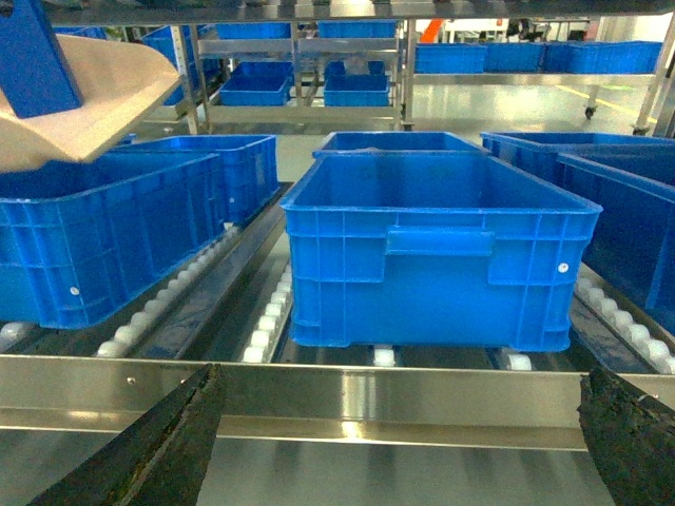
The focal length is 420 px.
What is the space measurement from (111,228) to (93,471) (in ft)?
1.772

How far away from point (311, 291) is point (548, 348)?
272 millimetres

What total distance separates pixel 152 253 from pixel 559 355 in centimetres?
56.9

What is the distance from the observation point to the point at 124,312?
62.8cm

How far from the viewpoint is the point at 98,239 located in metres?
0.514

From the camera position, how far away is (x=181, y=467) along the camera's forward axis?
0.260 ft

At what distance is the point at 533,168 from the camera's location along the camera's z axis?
34.49 inches

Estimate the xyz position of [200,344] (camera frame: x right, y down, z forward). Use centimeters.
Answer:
(-17.4, 9.8, 50.0)

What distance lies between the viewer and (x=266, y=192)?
1.076 meters

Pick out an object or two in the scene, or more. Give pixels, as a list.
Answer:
- tray (100, 117)

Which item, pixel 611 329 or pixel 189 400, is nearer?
pixel 189 400

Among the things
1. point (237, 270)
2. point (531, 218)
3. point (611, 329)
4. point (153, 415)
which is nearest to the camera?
point (153, 415)

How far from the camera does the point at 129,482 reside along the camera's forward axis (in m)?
0.065

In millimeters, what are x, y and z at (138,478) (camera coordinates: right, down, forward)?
(-33, 34, 66)

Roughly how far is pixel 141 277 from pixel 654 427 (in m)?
0.632

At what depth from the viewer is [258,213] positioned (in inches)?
41.50

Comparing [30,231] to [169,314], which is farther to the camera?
[169,314]

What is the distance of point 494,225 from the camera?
41.1cm
